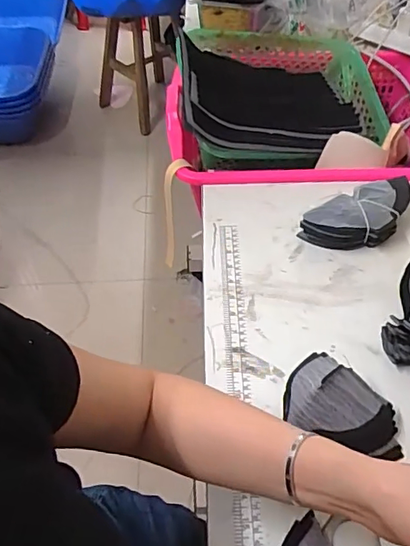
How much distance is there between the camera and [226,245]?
68.7 cm

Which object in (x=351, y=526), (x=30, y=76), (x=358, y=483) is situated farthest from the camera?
(x=30, y=76)

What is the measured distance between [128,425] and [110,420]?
16 mm

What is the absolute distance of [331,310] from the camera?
0.616m

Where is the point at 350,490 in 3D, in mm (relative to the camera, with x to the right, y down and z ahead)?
(95, 142, 327)

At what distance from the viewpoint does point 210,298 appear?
24.72 inches

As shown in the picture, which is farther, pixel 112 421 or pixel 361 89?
pixel 361 89

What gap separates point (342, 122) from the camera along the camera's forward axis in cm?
81.1

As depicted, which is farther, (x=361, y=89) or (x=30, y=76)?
(x=30, y=76)

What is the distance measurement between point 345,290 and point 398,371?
0.402 feet

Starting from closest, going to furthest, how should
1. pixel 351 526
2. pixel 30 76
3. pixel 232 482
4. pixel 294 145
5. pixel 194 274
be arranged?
pixel 232 482, pixel 351 526, pixel 294 145, pixel 194 274, pixel 30 76

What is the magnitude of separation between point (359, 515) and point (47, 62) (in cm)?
236.9

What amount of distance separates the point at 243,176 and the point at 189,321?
0.838m

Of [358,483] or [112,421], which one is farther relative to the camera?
[112,421]

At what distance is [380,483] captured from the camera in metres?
0.316

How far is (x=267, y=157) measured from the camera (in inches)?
30.38

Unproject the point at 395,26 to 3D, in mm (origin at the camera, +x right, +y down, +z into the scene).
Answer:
(374, -485, 952)

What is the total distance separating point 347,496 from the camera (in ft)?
1.082

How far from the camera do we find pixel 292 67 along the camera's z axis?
941mm

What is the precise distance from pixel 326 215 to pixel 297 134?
20.7cm

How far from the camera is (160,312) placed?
5.178 ft

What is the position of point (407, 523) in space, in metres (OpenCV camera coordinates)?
(0.122, 0.151, 0.302)

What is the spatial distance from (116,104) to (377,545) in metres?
2.188
